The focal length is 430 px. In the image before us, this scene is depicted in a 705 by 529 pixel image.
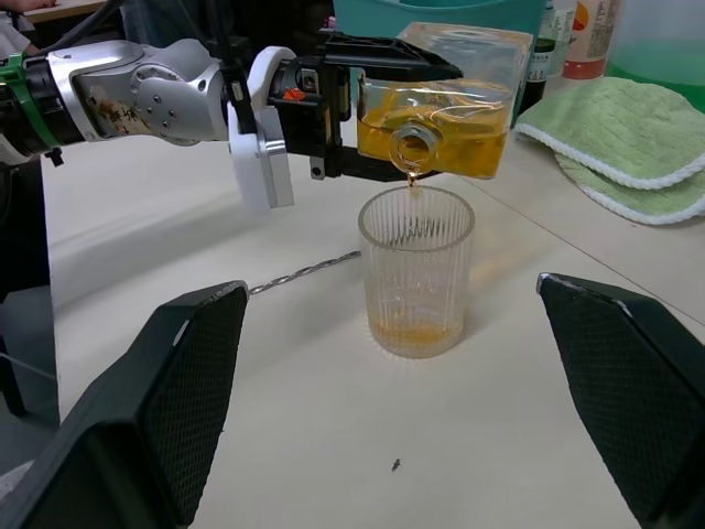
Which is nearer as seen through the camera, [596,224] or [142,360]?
[142,360]

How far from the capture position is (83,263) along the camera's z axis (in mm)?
386

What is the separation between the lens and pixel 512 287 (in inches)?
12.98

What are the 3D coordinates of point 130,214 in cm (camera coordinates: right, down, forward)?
(-23.2, -4.9, 44.3)

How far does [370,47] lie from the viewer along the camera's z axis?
0.234m

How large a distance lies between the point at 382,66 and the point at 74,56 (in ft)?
0.624

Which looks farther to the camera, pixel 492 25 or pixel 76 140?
pixel 492 25

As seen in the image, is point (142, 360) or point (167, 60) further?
point (167, 60)

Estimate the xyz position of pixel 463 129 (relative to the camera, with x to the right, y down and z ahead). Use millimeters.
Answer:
(59, -72, 234)

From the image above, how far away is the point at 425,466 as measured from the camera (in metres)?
0.235

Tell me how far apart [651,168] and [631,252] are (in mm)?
91

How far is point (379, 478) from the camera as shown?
232 millimetres

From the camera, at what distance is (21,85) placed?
0.841ft

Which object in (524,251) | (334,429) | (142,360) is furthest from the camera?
(524,251)

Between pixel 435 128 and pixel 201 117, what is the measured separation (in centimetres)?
14.0

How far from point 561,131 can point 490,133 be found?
9.84 inches

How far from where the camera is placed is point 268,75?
0.783 ft

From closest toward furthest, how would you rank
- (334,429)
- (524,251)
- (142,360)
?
(142,360) < (334,429) < (524,251)

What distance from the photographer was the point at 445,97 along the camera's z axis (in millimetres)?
234

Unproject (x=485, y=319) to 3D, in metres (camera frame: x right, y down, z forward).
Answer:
(0.094, 0.041, 0.310)

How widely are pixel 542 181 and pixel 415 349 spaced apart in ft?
0.839

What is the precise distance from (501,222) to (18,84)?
14.54 inches

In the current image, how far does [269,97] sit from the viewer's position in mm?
243
